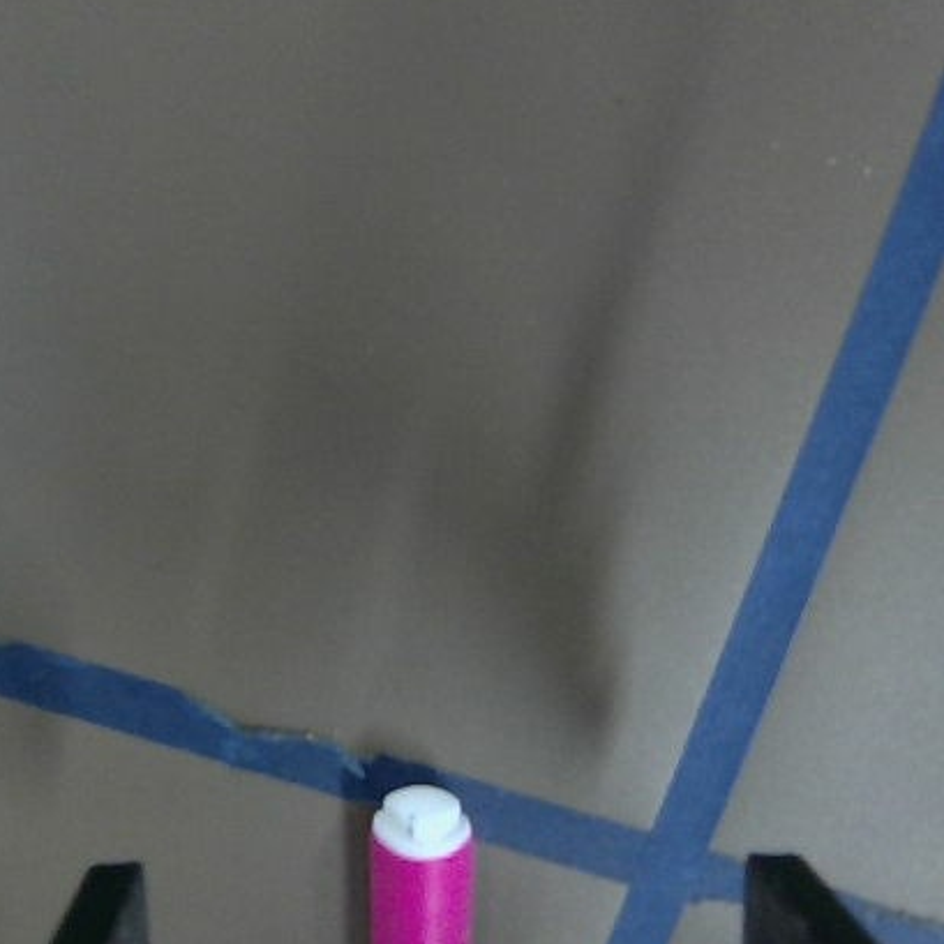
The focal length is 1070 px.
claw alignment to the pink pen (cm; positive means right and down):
(-0.2, 0.9)
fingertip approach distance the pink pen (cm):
0.5
